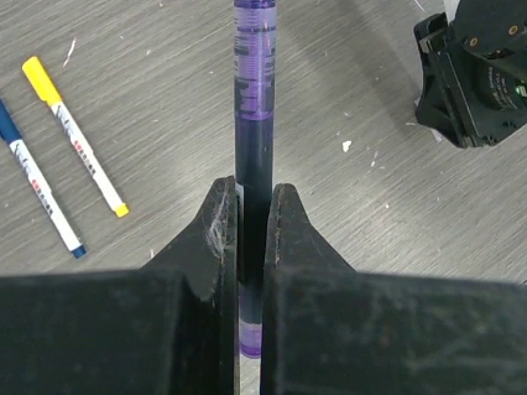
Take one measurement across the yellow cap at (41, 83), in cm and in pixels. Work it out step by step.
True size ~ 3.9 cm
Edges: (27, 59), (53, 103)
Size in the image = sqrt((53 - 27)**2 + (103 - 59)**2) = 51 px
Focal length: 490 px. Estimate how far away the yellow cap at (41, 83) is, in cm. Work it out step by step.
Depth = focal length * true size / size in the image = 490 * 3.9 / 51 = 37.5 cm
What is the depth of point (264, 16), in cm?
10.8
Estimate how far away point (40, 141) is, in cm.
37.3
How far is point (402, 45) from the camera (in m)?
0.442
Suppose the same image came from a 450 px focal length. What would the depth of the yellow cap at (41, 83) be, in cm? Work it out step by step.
Depth = focal length * true size / size in the image = 450 * 3.9 / 51 = 34.4 cm
